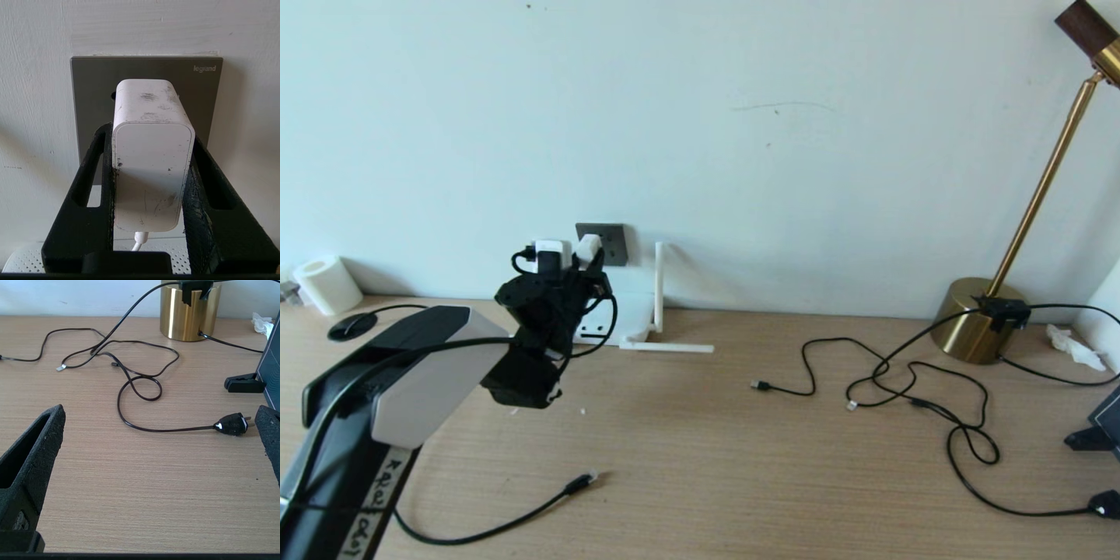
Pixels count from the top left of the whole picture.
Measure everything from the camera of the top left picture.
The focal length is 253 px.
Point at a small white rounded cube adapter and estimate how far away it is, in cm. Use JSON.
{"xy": [151, 155], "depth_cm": 9.7}
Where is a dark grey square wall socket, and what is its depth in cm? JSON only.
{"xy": [208, 89], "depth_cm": 15.1}
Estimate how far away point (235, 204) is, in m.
0.080
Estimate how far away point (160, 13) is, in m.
0.142
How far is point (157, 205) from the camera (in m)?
0.110
